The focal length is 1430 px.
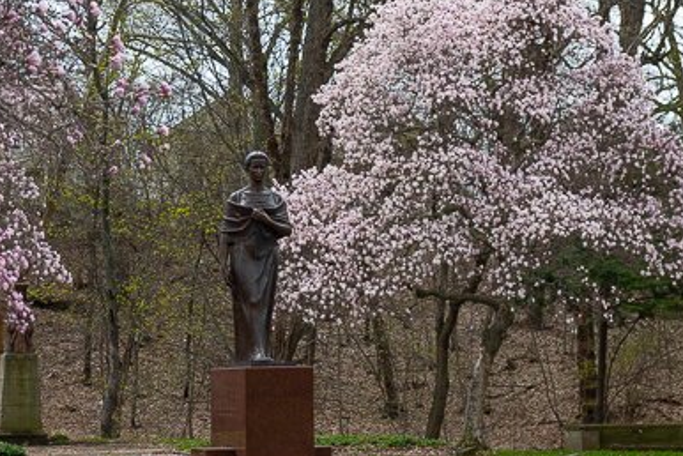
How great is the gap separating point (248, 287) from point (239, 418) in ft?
5.31

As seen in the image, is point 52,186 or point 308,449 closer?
point 308,449

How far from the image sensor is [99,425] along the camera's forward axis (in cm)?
3212

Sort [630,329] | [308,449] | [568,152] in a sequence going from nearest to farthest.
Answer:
[308,449] < [568,152] < [630,329]

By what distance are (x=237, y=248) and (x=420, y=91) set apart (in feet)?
22.1

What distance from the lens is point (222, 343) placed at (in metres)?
31.3

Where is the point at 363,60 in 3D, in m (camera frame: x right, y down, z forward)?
(0.37, -2.79, 23.89)

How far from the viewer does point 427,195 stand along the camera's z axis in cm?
2314

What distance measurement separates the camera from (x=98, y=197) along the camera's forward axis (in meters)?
29.9

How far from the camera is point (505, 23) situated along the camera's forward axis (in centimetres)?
2304

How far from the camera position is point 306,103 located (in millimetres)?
26723

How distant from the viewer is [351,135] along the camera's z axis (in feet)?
77.6

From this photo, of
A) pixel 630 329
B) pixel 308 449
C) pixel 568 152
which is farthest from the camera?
pixel 630 329

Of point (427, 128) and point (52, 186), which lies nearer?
point (427, 128)

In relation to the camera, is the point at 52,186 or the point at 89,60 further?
the point at 52,186

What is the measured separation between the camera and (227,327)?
32135 mm

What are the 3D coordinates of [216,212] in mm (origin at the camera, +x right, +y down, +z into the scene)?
(-2619, -319, 30208)

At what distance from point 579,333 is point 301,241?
21.4ft

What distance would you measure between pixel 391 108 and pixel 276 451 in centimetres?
804

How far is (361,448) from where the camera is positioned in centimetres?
2308

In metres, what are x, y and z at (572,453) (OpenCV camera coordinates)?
(3.56, 3.48, 22.18)

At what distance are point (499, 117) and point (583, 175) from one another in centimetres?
167

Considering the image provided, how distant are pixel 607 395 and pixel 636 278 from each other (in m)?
8.08
